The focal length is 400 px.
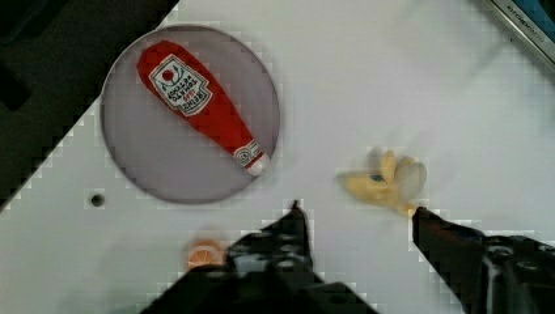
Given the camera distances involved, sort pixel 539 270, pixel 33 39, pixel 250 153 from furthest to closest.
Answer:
1. pixel 33 39
2. pixel 250 153
3. pixel 539 270

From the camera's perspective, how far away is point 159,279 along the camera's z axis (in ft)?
1.829

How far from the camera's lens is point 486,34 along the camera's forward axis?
0.582 meters

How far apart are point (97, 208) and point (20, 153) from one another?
33.91 inches

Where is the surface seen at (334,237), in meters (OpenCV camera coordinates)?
(0.070, 0.118, 0.569)

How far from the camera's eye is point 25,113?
1.218m

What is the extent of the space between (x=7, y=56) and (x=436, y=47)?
1232 mm

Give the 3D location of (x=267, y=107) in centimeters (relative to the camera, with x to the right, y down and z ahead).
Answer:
(-2.4, -6.5, 56.7)

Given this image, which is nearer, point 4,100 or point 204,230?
point 204,230

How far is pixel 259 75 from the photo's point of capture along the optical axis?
22.21 inches

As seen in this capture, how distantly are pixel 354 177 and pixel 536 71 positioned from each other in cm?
30.6

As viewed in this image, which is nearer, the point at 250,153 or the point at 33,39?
the point at 250,153

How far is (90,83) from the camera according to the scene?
123.0cm

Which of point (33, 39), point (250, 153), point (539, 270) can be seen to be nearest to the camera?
point (539, 270)

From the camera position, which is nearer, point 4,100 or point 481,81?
point 481,81

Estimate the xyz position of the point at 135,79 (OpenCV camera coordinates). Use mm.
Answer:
(-204, -103, 551)

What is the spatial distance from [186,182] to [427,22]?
1.350ft

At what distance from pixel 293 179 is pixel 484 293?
44.7 centimetres

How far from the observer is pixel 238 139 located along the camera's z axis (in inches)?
20.51

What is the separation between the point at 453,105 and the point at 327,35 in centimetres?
20.5

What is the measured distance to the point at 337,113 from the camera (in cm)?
57.1

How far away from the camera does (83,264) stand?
0.553 metres

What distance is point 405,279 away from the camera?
57.1 centimetres
